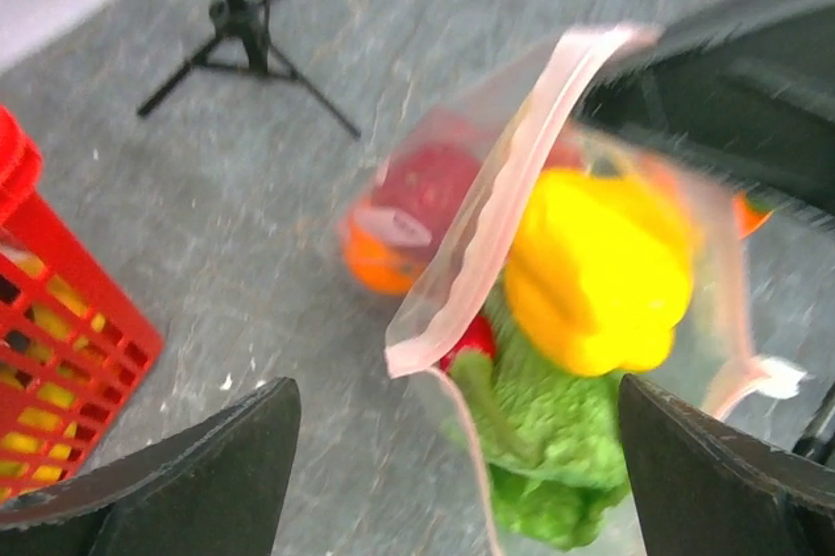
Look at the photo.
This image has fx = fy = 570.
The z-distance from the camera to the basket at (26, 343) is 11 inches.
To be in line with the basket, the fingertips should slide 8 inches to the left.
